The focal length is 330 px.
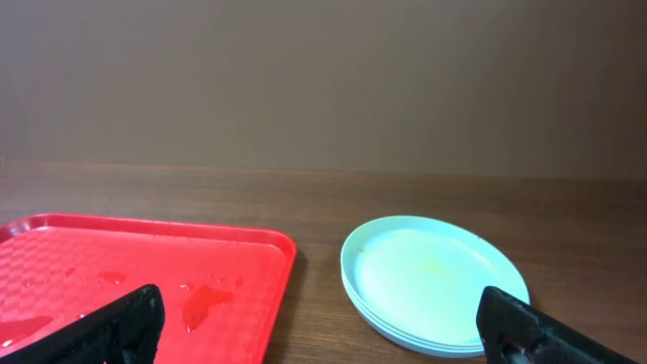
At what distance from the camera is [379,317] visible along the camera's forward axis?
11.05 inches

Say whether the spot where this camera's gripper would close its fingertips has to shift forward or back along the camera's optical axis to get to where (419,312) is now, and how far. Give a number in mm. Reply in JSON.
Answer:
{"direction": "forward", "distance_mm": 217}

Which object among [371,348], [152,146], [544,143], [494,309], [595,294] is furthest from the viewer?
[152,146]

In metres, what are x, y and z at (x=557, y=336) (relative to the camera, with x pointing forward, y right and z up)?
(0.065, 0.047, -0.031)

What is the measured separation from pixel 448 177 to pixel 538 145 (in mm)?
164

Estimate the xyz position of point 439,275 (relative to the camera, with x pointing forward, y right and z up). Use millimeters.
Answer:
(356, 129, -103)

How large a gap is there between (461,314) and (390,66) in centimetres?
39.4

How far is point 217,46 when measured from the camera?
55.4cm

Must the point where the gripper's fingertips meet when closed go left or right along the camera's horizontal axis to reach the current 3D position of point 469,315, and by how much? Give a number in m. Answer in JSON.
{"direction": "right", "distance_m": 0.141}

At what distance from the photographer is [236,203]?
1.697ft

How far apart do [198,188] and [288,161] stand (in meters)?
0.17

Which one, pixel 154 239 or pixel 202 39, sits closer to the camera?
pixel 154 239

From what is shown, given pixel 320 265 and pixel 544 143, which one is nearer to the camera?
pixel 320 265

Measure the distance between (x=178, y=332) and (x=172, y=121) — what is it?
0.44 meters

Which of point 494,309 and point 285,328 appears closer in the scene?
point 494,309

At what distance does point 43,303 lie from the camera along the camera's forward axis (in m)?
0.33

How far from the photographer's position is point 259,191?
1.811 ft

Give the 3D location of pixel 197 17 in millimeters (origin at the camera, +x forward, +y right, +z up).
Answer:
(537, -203, 269)

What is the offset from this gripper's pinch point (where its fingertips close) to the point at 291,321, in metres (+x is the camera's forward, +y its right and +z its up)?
(0.214, -0.027, -0.098)

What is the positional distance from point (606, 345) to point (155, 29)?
0.72 m

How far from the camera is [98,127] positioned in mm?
646

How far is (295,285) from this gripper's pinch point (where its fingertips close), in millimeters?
269

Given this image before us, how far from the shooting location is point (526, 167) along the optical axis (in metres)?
0.60

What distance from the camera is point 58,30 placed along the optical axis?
569mm

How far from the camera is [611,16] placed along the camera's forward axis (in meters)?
0.49

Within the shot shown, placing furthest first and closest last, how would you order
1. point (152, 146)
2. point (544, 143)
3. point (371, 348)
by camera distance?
point (152, 146) > point (544, 143) > point (371, 348)

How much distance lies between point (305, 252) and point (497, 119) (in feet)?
1.35
